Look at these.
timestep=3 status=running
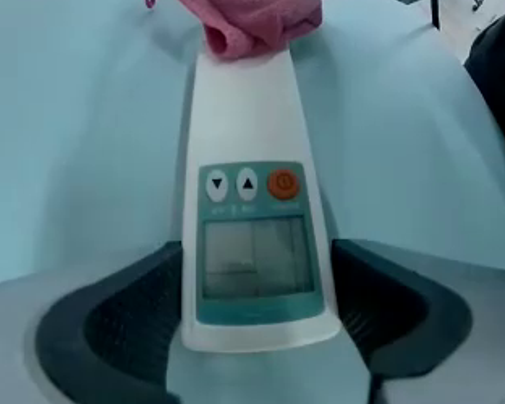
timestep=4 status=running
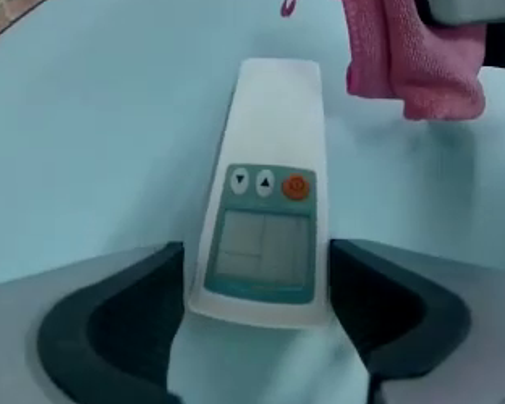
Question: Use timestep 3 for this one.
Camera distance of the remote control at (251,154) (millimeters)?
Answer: 99 millimetres

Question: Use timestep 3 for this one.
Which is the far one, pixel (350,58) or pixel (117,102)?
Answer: pixel (350,58)

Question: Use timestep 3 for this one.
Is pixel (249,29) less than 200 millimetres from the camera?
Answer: yep

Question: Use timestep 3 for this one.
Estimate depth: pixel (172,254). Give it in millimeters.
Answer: 86 millimetres

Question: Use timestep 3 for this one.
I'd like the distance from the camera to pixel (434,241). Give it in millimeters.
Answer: 118 millimetres

